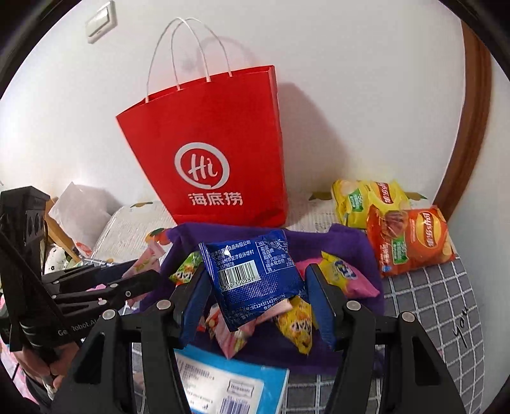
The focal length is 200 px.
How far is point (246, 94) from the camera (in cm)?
18.9
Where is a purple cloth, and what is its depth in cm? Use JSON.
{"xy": [268, 347], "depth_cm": 22.1}
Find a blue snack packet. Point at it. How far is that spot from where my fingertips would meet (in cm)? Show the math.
Where the fingertips would meet: pixel (260, 270), depth ≈ 12.9 cm
Blue snack packet: pixel (254, 273), depth ≈ 10.2 cm
Ahead = object depth − fingertip depth = 10.2 − 12.9 = -2.7 cm
Right of the fingertips ≈ -0.4 cm
Down from the fingertips ≈ -0.6 cm
Straight-line distance = √(ahead² + right² + down²) = √((-2.7)² + (-0.4)² + (-0.6)²) = 2.8 cm
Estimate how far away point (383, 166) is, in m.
0.369
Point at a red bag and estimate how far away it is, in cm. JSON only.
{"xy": [215, 167], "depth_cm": 26.5}
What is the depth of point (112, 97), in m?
0.277
